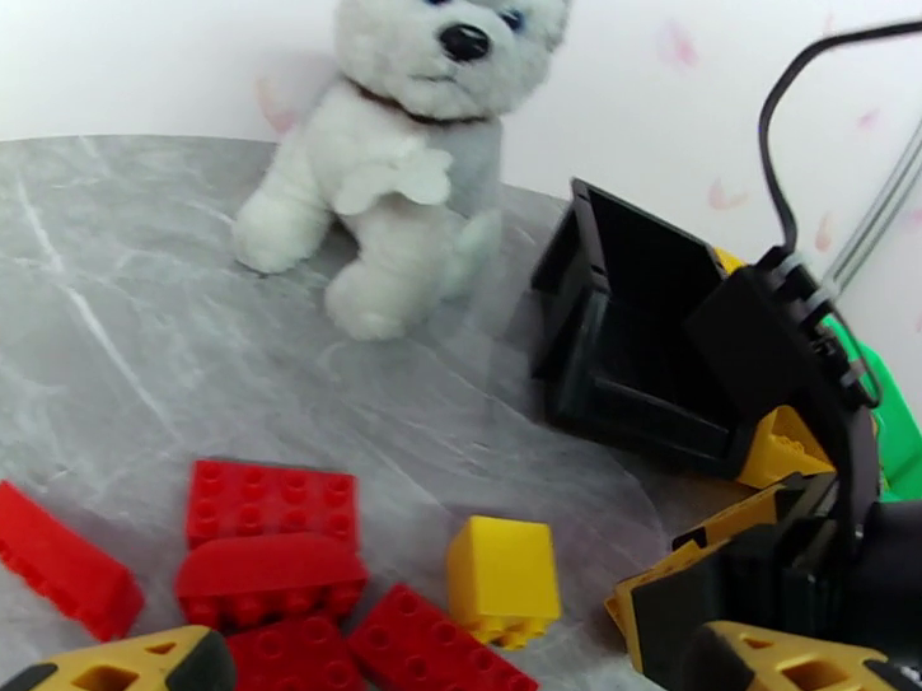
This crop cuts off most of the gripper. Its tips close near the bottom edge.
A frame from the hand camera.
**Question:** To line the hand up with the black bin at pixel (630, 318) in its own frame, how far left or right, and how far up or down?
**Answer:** right: 5.0in, down: 1.6in

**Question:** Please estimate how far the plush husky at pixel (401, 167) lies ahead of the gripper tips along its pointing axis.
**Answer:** 7.2in

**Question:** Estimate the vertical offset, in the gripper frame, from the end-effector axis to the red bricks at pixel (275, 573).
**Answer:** down: 1.3in

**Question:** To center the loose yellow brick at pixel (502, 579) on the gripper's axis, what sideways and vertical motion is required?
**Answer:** right: 0.5in, down: 2.1in

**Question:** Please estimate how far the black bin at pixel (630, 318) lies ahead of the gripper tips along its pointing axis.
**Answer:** 12.3in

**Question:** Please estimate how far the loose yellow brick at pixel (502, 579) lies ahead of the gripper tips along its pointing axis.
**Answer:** 2.8in

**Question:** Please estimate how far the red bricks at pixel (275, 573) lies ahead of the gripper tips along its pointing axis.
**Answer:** 2.1in

